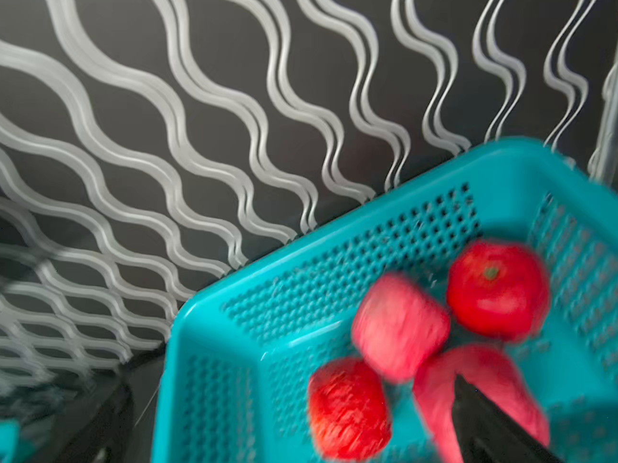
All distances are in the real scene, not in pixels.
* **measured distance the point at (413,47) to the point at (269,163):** 11.9 cm
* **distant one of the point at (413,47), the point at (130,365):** The point at (130,365)
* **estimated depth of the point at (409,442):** 26.9 cm
